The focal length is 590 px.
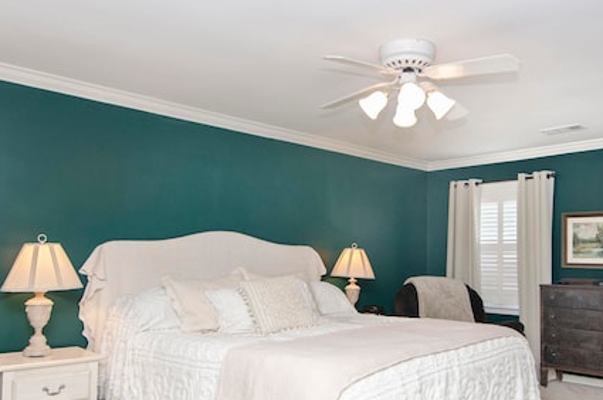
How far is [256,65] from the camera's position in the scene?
3.66 m

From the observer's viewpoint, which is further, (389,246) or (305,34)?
(389,246)

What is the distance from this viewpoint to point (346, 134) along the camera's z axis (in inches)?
218

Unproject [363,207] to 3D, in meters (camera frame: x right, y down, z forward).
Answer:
(0.67, 0.09, 6.23)

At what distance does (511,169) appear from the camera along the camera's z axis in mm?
6277

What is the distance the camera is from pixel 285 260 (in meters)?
5.25

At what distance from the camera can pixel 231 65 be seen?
12.0ft

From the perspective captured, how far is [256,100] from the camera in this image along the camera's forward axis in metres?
4.43

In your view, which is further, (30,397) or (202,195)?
(202,195)

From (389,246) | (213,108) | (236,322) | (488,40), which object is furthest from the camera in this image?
(389,246)

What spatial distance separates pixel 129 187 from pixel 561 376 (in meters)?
4.42

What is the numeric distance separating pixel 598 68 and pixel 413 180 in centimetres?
345

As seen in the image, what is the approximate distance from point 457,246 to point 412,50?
3.91 meters

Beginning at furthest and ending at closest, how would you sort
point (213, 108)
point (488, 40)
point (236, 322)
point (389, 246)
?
point (389, 246), point (213, 108), point (236, 322), point (488, 40)

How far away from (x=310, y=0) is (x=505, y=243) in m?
4.37

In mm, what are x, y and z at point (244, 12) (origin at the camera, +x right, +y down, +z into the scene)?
(-267, -895, 2877)

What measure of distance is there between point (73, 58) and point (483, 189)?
451 centimetres

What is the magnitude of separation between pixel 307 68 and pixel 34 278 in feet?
6.74

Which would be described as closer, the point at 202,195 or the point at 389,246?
the point at 202,195

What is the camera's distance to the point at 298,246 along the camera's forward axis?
18.0 feet

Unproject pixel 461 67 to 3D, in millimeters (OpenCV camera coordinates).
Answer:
(783, -644, 2856)

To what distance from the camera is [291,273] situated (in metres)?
5.26

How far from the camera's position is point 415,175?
272 inches
